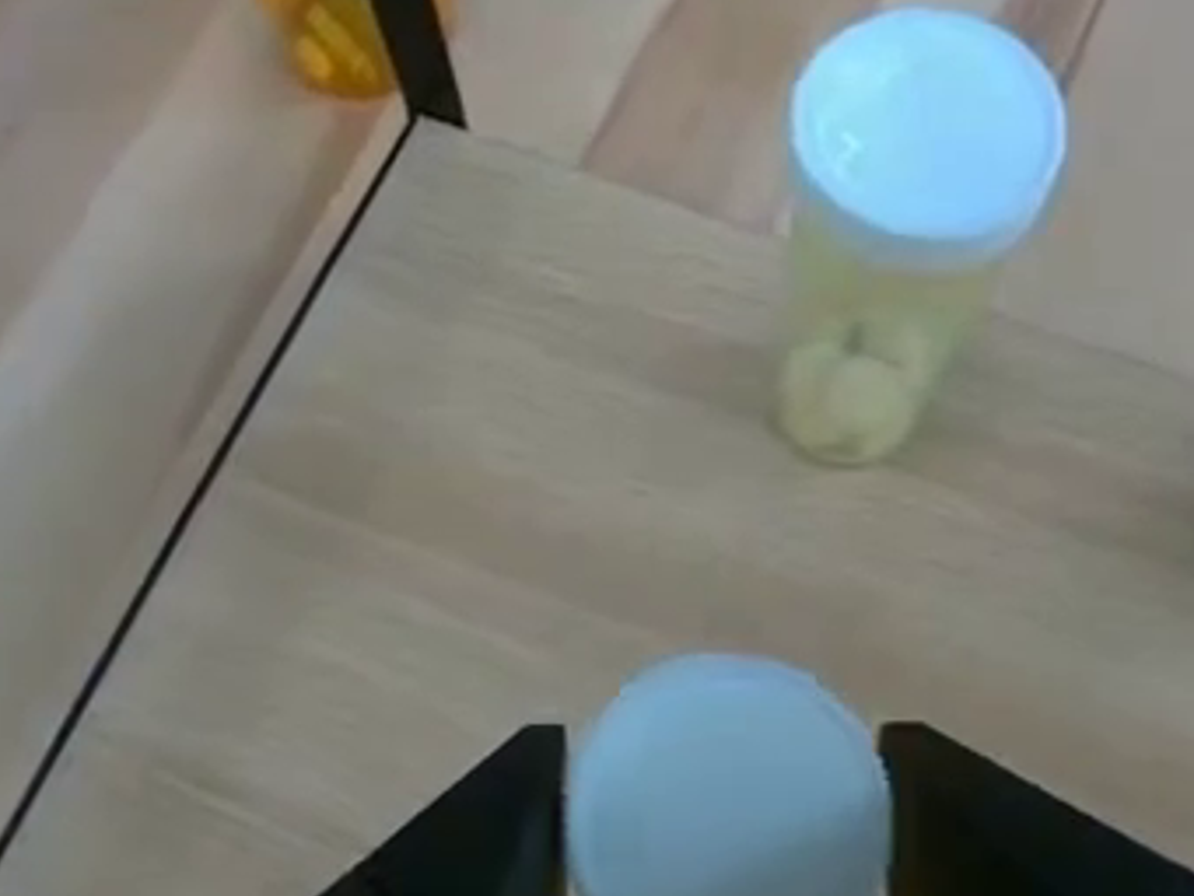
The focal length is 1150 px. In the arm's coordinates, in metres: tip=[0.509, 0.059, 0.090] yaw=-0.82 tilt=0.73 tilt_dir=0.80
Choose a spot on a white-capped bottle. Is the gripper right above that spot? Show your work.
White-capped bottle: at (726, 820)
Going straight down, the gripper lands at: (749, 784)
Gap right in the picture ≈ -0.003 m
Gap up in the picture ≈ -0.006 m
Picture right, in the arm's axes = (cos(yaw), sin(yaw)) = (cos(-0.82), sin(-0.82)) = (0.682, -0.731)
Picture up, in the arm's axes = (-sin(yaw), cos(yaw)) = (0.731, 0.682)
Move = gap right · picture right + gap up · picture up = -0.003 · (0.682, -0.731) + (-0.006) · (0.731, 0.682) = (-0.006, -0.002) m
Target = tip + move = (0.509, 0.059) + (-0.006, -0.002) = (0.503, 0.057) m
Distance to move = √((-0.006)² + (-0.002)²) = 0.006 m
Lined up (within 0.02 m)? 0.006 < 0.02, so yes
